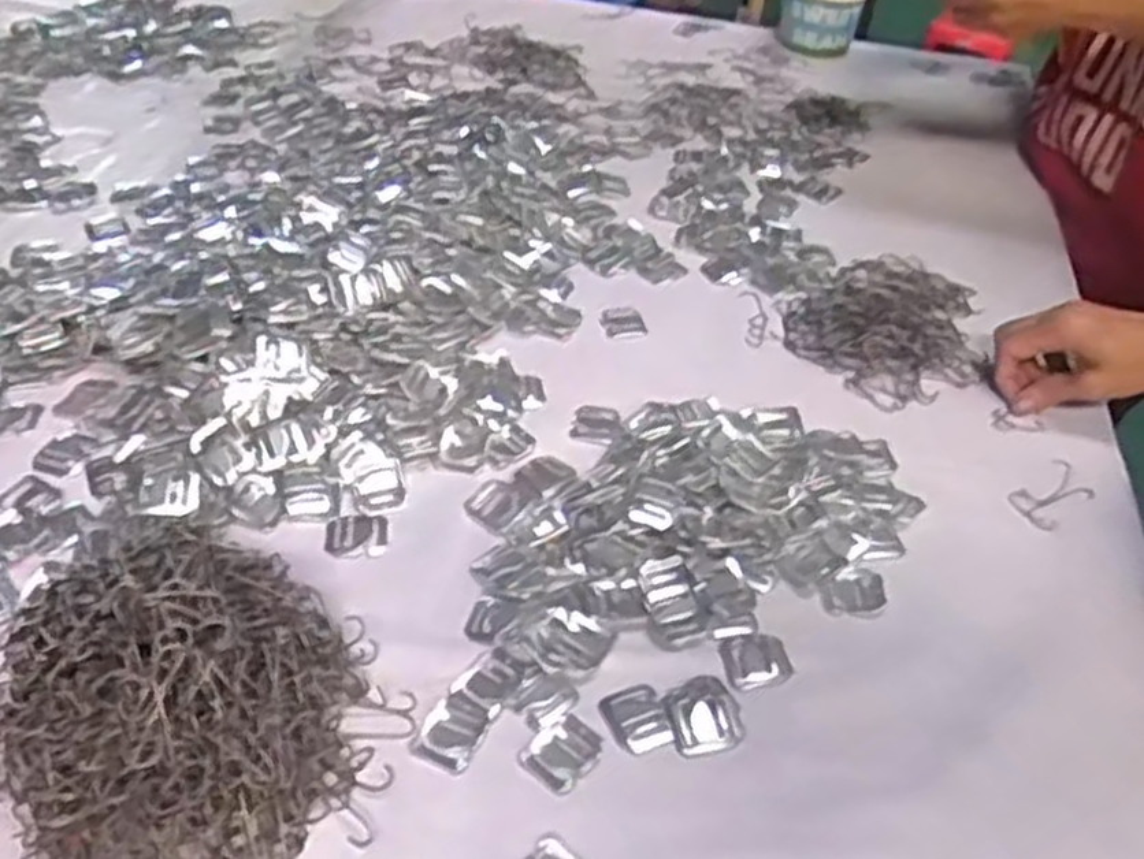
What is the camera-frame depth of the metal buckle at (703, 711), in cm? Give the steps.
Opposite edges: (694, 677), (715, 753)
True size across the view: about 4.0 cm
Size in the image = sqrt((715 - 694)^2 + (753 - 677)^2) = 79 px
Focal length: about 1070 px
Distance from the camera = focal length * true size / size in the image = 1070 * 4.0 / 79 = 54.2 cm
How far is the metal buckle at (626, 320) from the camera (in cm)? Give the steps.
Opposite edges: (600, 324), (643, 319)
True size across the view: about 3.3 cm
Size in the image = sqrt((643 - 600)^2 + (324 - 319)^2) = 43 px
Distance from the camera = focal length * true size / size in the image = 1070 * 3.3 / 43 = 82.1 cm
